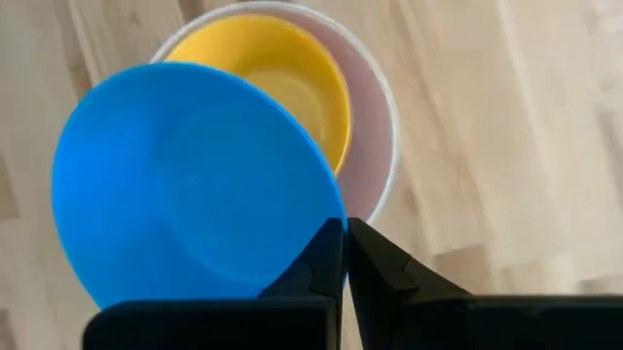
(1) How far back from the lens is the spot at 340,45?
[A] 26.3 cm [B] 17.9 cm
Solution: B
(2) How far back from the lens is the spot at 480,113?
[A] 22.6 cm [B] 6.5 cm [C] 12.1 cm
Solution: A
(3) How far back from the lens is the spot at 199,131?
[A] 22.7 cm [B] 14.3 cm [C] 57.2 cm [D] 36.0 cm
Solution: B
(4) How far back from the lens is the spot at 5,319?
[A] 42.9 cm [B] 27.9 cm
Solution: B
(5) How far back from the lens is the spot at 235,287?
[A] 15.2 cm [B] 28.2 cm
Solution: A
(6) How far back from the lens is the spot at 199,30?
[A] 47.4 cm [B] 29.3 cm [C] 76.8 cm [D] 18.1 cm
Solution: D
